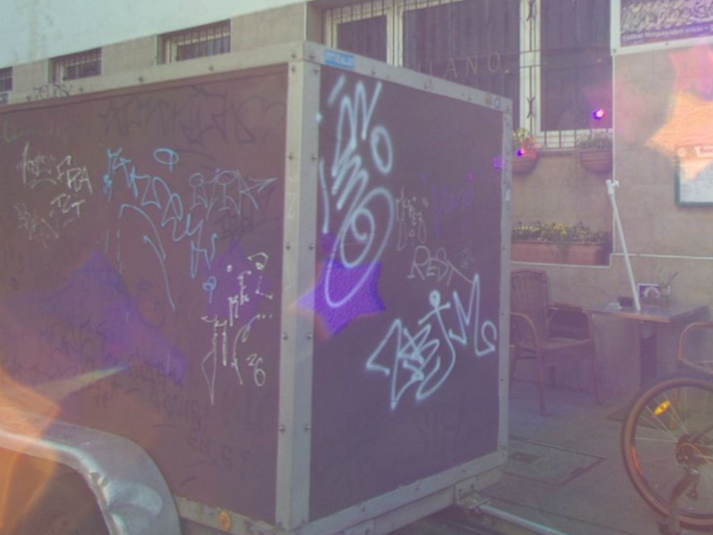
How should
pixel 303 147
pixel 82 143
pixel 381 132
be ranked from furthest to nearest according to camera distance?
pixel 82 143
pixel 381 132
pixel 303 147

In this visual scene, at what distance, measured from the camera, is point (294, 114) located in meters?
2.62

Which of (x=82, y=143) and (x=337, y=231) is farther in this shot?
(x=82, y=143)

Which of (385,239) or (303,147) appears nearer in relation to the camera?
(303,147)

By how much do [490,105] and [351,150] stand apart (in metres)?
0.90

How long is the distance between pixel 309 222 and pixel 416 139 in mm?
618

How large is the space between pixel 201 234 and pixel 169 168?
11.6 inches

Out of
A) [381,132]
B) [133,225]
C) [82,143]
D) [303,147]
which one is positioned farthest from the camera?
[82,143]

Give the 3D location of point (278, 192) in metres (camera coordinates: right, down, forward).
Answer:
(-0.25, -0.23, 2.65)

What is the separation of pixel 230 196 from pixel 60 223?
97cm

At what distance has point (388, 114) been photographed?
9.33 feet

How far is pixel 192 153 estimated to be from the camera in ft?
9.47

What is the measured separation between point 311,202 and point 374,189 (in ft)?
0.97

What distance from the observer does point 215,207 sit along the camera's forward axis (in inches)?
111

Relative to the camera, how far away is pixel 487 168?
3.35m

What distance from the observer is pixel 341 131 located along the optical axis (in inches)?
105

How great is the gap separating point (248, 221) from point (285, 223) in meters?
0.22

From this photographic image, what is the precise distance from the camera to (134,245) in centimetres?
311

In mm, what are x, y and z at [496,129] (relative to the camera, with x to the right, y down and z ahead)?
(584, -559, 3384)

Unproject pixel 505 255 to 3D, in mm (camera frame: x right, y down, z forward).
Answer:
(630, -54, 3475)

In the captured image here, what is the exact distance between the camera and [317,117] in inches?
102

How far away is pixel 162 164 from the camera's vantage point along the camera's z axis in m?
2.99

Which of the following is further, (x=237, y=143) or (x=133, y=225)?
(x=133, y=225)
